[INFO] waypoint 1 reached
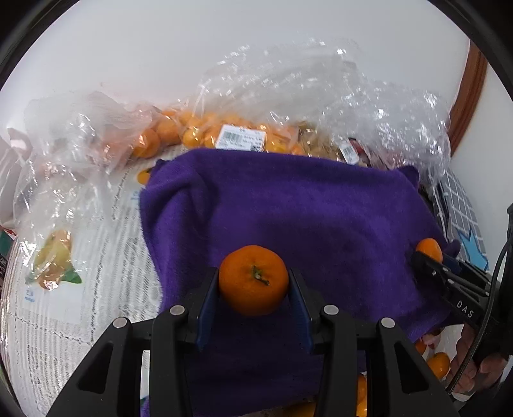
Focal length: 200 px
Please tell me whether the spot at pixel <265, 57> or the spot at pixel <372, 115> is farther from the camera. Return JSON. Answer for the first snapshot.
{"answer": "spot at pixel <372, 115>"}
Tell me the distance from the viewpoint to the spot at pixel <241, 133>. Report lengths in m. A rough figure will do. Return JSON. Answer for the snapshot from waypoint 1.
{"answer_m": 0.23}
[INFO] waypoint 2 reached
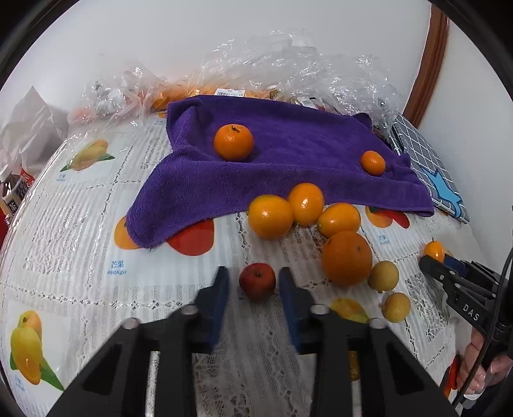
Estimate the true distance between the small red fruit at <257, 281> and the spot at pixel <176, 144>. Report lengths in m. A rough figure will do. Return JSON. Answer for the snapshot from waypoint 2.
{"answer_m": 0.14}
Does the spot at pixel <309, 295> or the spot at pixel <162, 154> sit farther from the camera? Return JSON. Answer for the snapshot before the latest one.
{"answer": "spot at pixel <162, 154>"}
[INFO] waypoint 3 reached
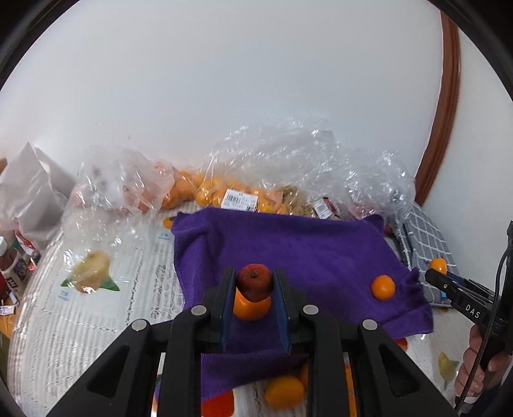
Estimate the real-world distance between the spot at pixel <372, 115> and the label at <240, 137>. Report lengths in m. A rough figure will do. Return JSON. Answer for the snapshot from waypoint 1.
{"answer_m": 0.23}
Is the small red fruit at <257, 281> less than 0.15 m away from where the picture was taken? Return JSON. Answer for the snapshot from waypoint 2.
{"answer": true}
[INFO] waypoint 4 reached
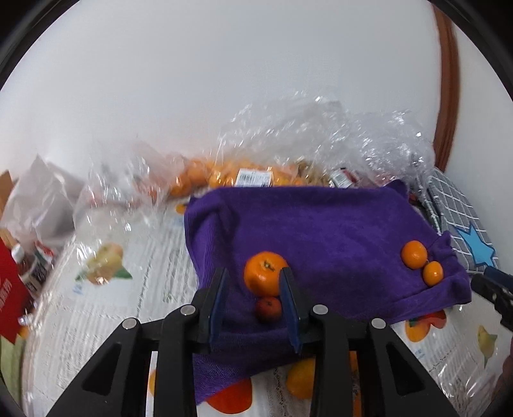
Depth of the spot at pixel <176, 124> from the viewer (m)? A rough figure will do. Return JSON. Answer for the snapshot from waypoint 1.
{"answer_m": 0.23}
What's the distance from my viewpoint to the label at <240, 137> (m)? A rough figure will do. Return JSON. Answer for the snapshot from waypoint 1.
{"answer_m": 0.23}
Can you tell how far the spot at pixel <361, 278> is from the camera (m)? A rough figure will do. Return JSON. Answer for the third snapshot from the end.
{"answer_m": 0.12}
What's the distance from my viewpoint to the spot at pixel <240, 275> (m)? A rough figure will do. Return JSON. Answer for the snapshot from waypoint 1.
{"answer_m": 0.10}
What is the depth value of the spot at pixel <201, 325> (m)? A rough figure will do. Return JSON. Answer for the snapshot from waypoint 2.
{"answer_m": 0.07}
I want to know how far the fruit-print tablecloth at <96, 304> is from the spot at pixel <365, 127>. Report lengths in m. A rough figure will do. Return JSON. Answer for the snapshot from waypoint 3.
{"answer_m": 0.63}
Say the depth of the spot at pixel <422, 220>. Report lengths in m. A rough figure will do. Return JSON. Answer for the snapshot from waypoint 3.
{"answer_m": 0.39}
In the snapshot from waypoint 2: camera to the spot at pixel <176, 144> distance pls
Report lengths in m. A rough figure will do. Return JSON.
{"answer_m": 0.16}
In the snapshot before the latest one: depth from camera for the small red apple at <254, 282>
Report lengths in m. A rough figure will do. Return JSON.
{"answer_m": 0.11}
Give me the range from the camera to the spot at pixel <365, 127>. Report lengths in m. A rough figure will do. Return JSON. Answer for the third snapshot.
{"answer_m": 0.41}
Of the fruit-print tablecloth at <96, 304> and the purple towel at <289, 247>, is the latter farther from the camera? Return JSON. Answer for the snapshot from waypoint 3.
{"answer": true}
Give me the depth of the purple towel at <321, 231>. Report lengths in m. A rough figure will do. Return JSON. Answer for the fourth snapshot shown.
{"answer_m": 0.26}
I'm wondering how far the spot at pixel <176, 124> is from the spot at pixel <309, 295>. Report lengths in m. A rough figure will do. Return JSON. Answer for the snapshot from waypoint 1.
{"answer_m": 0.26}
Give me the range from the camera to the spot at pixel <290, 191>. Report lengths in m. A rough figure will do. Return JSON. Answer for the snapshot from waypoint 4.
{"answer_m": 0.28}
